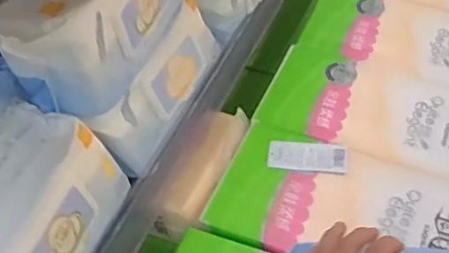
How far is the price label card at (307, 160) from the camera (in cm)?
64.1
